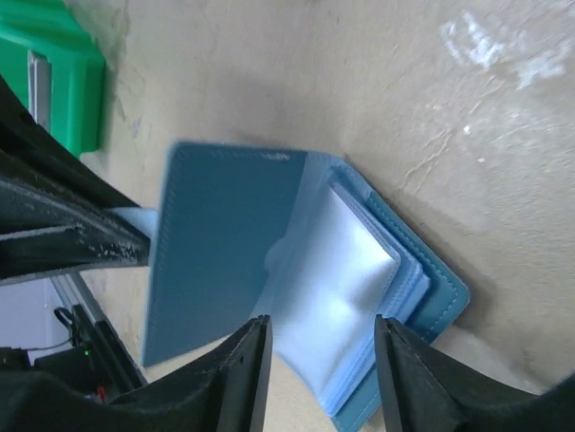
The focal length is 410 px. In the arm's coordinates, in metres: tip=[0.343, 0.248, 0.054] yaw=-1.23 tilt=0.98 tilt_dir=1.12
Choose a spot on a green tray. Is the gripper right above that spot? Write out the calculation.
Green tray: pixel (18, 26)
Where the gripper would land: (370, 291)
Offset right in the picture ~ -0.341 m
Offset up in the picture ~ 0.162 m
Picture right, in the arm's axes = (cos(yaw), sin(yaw)) = (cos(-1.23), sin(-1.23)) = (0.334, -0.942)
Picture up, in the arm's axes = (-sin(yaw), cos(yaw)) = (0.942, 0.334)
Move = offset right * picture right + offset up * picture up = -0.341 * (0.334, -0.942) + 0.162 * (0.942, 0.334) = (0.039, 0.375) m
Target = tip + move = (0.343, 0.248) + (0.039, 0.375) = (0.382, 0.623) m
Length of the move = sqrt(0.039**2 + 0.375**2) = 0.377 m
Lined up (within 0.02 m)? 0.377 >= 0.02, so no
